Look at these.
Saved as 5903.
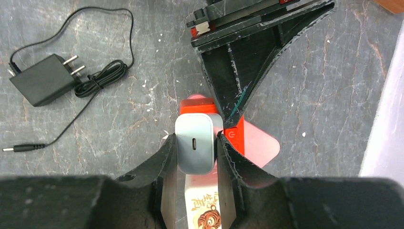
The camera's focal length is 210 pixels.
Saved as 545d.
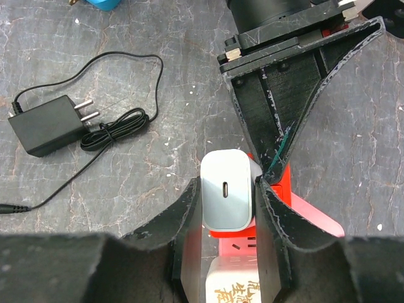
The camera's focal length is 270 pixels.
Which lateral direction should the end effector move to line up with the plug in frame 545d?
left
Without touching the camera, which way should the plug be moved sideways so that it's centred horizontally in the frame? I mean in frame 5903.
right
